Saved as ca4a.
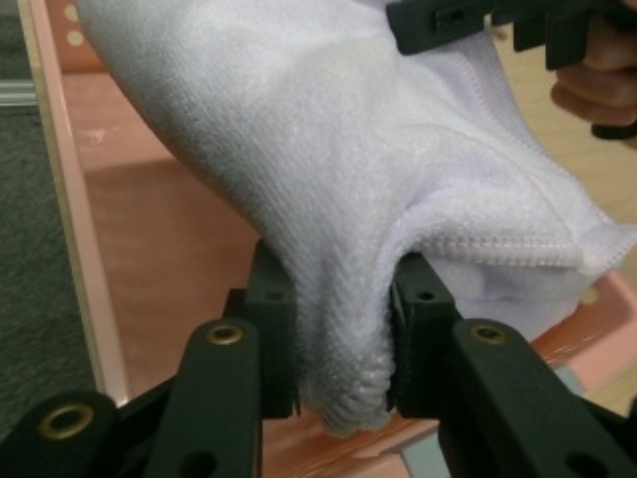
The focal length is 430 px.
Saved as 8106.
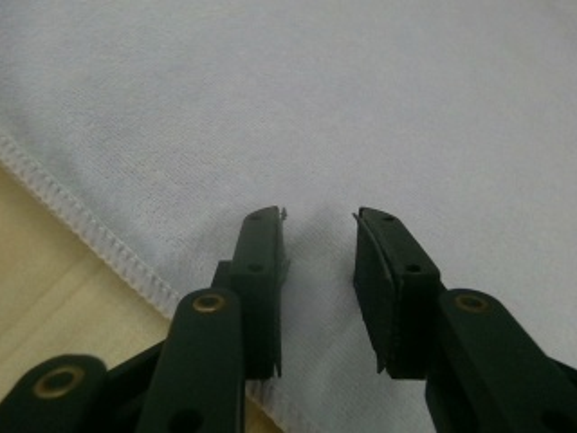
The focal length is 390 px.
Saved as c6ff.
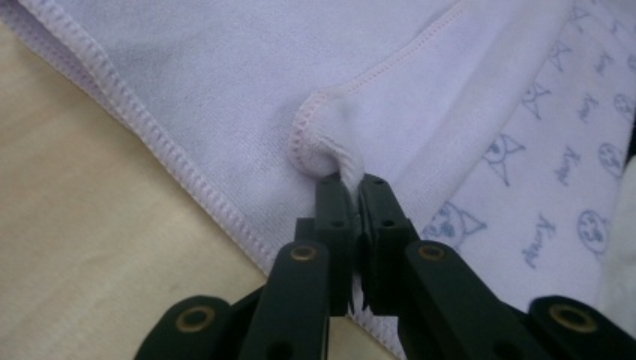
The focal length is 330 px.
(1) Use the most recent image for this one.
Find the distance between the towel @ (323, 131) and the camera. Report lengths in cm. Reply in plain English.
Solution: I'd estimate 11 centimeters.
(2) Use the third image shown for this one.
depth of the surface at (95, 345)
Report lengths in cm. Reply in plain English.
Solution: It's 9 centimeters away.
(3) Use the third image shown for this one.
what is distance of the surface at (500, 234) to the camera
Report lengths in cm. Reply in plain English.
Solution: The depth is 16 centimeters.
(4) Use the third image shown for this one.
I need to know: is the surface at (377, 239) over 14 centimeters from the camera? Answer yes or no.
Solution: no
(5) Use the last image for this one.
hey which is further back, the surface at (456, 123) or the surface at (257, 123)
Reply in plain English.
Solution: The surface at (456, 123), by depth.
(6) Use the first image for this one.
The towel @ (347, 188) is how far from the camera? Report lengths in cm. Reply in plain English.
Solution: It's roughly 8 centimeters from the lens.
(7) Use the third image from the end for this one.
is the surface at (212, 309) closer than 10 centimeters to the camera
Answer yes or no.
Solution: no
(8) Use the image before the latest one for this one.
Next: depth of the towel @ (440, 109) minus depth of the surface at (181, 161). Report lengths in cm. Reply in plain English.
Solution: About 6 centimeters.
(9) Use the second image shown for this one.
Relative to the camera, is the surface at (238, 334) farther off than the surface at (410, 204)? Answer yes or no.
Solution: no
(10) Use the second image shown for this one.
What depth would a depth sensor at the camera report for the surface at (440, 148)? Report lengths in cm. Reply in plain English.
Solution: 16 centimeters or so.
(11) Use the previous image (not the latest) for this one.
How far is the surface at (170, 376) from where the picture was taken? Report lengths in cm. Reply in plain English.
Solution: I'd estimate 5 centimeters.
